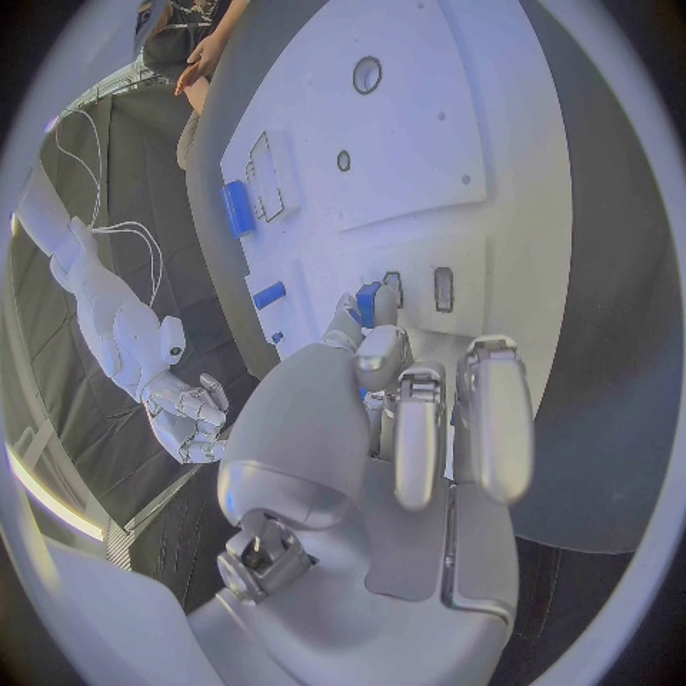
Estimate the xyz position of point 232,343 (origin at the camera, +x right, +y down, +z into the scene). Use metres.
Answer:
(-0.717, -0.008, 1.100)

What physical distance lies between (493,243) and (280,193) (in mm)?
168

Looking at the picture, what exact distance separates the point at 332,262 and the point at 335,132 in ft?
0.28

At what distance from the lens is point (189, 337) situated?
84.6cm

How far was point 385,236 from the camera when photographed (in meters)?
0.12

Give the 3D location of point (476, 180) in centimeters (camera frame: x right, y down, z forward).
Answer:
(6.6, -6.7, 7.1)

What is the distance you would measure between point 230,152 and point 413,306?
0.30 meters

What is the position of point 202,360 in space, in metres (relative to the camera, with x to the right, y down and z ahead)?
(-0.826, 0.072, 0.933)

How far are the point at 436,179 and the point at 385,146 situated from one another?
0.04 metres

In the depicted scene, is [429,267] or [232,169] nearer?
[429,267]

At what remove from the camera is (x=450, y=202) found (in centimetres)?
8.5

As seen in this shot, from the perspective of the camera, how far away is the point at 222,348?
1044mm

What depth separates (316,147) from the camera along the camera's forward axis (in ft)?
0.40

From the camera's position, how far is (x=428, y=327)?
0.13 metres

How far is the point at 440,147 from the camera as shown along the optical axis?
7.4 centimetres

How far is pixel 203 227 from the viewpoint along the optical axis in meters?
0.42

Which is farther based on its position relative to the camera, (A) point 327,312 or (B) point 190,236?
(B) point 190,236

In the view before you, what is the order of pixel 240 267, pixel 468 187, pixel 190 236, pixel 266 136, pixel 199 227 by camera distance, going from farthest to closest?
1. pixel 190 236
2. pixel 199 227
3. pixel 240 267
4. pixel 266 136
5. pixel 468 187

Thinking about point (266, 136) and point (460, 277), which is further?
point (266, 136)

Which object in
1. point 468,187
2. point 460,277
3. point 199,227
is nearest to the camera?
point 468,187

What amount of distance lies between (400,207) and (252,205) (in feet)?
0.67

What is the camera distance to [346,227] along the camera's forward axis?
5.38 inches

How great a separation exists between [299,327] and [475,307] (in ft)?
0.64
